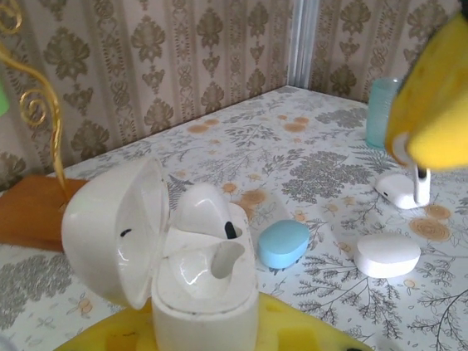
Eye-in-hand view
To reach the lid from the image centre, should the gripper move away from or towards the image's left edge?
towards
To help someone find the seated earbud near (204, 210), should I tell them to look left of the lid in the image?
no
